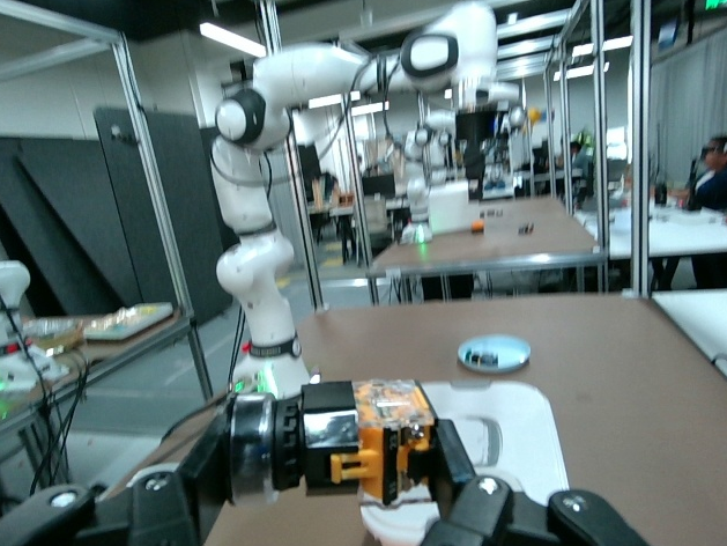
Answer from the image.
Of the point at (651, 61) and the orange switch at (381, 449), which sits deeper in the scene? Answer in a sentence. Depth comparison of the point at (651, 61) and the orange switch at (381, 449): the farther is the point at (651, 61).
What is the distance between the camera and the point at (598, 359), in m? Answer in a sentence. From the lens, the point at (598, 359) is about 1.092 m away.
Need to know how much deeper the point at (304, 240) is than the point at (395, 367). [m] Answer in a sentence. The depth of the point at (304, 240) minus the depth of the point at (395, 367) comes out to 0.520 m.
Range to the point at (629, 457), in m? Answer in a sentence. Relative to the camera, the point at (629, 457) sits at a depth of 0.747 m.
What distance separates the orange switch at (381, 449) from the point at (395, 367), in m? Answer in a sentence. The orange switch at (381, 449) and the point at (395, 367) sit about 1.105 m from each other.
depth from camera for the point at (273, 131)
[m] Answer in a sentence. The point at (273, 131) is at a depth of 0.962 m.
